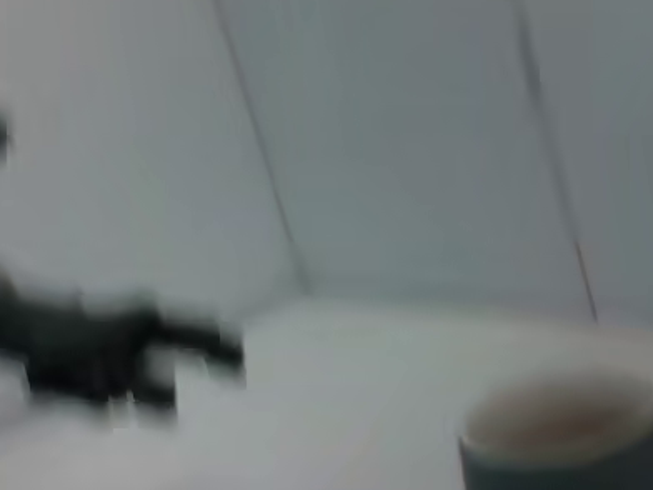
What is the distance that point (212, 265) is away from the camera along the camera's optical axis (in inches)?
40.73

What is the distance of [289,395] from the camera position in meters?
0.858

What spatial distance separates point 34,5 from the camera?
937 mm

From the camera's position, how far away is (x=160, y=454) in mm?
820

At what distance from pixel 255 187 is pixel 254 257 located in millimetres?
74

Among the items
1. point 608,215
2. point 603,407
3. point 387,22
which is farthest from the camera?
point 387,22

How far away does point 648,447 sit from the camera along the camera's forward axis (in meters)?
0.370

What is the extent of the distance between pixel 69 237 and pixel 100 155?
0.086m

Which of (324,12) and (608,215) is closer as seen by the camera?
(608,215)

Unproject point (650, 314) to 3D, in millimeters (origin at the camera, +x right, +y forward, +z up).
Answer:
(215, 688, -46)

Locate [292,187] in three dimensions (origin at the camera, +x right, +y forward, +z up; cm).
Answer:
(-3.5, 102.3, 5.9)

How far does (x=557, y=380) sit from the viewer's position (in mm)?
435

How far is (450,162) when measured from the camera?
0.801m

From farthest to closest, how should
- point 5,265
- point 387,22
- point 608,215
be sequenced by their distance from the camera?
point 5,265 → point 387,22 → point 608,215

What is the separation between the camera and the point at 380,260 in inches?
36.76

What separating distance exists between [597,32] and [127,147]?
1.667ft

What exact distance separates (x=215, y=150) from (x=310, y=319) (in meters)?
0.203

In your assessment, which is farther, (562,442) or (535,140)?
(535,140)

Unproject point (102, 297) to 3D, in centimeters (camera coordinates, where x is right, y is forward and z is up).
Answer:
(-21.7, 97.3, -5.1)

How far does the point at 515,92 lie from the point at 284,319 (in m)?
0.438

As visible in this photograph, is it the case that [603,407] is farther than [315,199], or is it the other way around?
[315,199]

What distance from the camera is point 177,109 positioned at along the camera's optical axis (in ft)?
3.336

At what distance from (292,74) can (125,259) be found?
0.244 m
